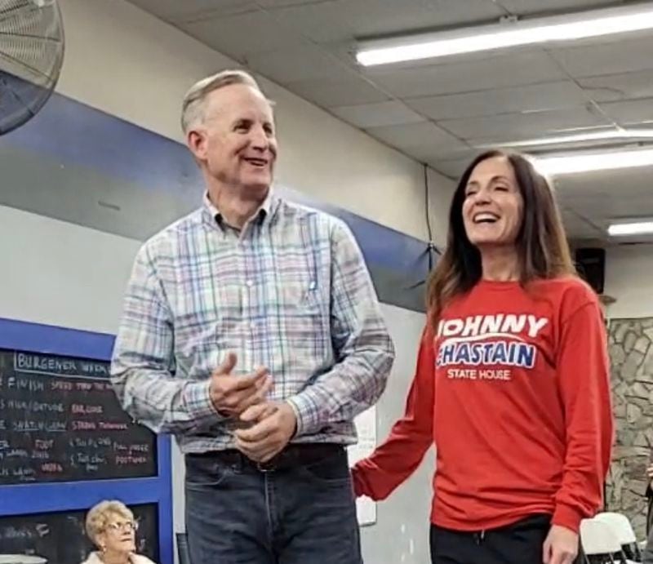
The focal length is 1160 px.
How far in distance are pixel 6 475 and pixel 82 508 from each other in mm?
444

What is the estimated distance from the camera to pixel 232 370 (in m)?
1.80

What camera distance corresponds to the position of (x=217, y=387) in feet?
5.84

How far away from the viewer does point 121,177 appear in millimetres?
5074

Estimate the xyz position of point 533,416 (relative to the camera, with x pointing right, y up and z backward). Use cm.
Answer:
(38, -25, -211)

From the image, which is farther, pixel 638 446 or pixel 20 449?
pixel 638 446

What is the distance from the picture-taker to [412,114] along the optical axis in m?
7.18

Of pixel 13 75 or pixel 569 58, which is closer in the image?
pixel 13 75

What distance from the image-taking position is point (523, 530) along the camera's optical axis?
2088 millimetres

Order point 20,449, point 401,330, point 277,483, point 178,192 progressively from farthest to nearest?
point 401,330
point 178,192
point 20,449
point 277,483

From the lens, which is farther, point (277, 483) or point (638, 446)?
point (638, 446)

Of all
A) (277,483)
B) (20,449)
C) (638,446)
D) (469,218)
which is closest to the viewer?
(277,483)

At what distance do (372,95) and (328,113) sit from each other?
0.48m

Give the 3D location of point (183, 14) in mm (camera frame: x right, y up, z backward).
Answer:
(-674, 1260, -5449)

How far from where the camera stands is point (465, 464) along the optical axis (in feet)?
7.09

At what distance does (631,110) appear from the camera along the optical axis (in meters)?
7.05

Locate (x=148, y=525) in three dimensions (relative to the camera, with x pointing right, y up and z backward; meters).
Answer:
(-0.78, -1.06, -5.07)

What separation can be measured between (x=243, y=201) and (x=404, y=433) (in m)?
0.67

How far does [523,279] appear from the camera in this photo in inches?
86.2

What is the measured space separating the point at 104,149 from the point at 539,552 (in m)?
3.36

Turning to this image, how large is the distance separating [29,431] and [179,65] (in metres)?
2.06

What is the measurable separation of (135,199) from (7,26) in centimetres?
269

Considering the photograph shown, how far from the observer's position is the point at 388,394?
7.77 meters
